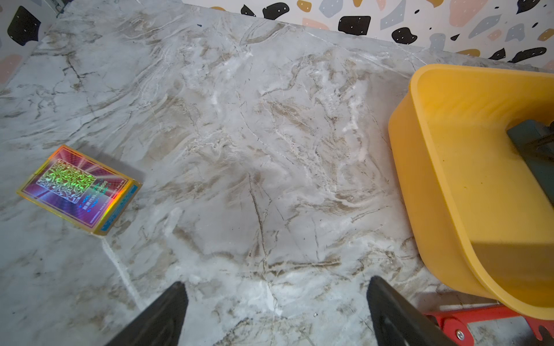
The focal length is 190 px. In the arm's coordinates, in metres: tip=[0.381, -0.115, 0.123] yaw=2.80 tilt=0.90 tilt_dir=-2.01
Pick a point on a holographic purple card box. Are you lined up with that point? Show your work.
Holographic purple card box: at (75, 189)
Where the gripper would land if it went straight down: (261, 281)
Error right in the picture ≈ -0.190 m
Error up in the picture ≈ 0.081 m
Picture right, in the arm's axes = (cos(yaw), sin(yaw)) = (cos(2.80), sin(2.80)) = (-0.942, 0.335)
Picture up, in the arm's axes = (-sin(yaw), cos(yaw)) = (-0.335, -0.942)
Move = error right × picture right + error up × picture up = -0.190 × (-0.942, 0.335) + 0.081 × (-0.335, -0.942) = (0.152, -0.140) m
New position = tip + move = (0.381, -0.115) + (0.152, -0.140) = (0.533, -0.255) m
Distance to move = √(0.152² + (-0.140)²) = 0.207 m
Lined up (within 0.02 m)? 0.207 ≥ 0.02, so no
